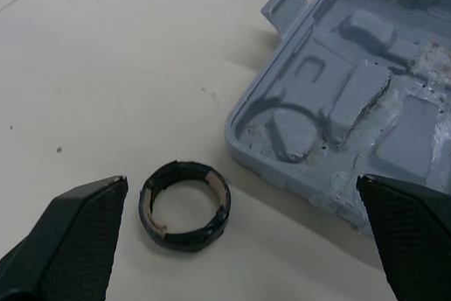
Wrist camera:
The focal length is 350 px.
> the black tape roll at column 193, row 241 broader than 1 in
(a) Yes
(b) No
(a)
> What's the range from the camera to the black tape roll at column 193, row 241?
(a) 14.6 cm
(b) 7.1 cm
(a)
